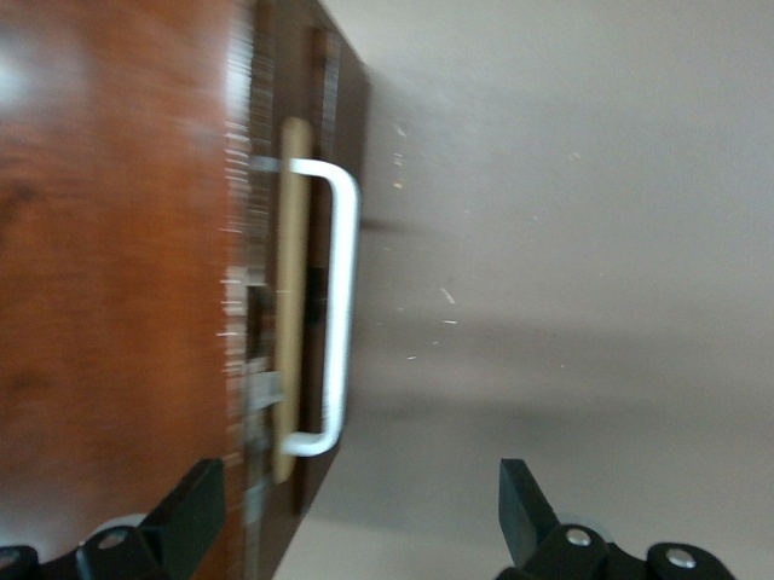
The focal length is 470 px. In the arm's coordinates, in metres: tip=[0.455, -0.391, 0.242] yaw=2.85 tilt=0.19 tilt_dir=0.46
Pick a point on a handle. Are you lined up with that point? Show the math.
Handle: pixel (340, 314)
Going straight down, the gripper lands at: (419, 304)
Gap right in the image: about -0.028 m
Gap up in the image: about 0.033 m (measured in the arm's xy plane; from this camera angle, the point appears below the landing spot)
Image right, in the arm's axes = (cos(yaw), sin(yaw)) = (cos(2.85), sin(2.85)) = (-0.958, 0.287)
Image up, in the arm's axes = (-sin(yaw), cos(yaw)) = (-0.287, -0.958)
Move = gap right * image right + gap up * image up = -0.028 * (-0.958, 0.287) + 0.033 * (-0.287, -0.958) = (0.017, -0.040) m
Target = tip + move = (0.455, -0.391) + (0.017, -0.040) = (0.472, -0.431) m
Distance to move = sqrt(0.017^2 + (-0.040)^2) = 0.043 m
Lined up (within 0.02 m)? 0.043 >= 0.02, so no
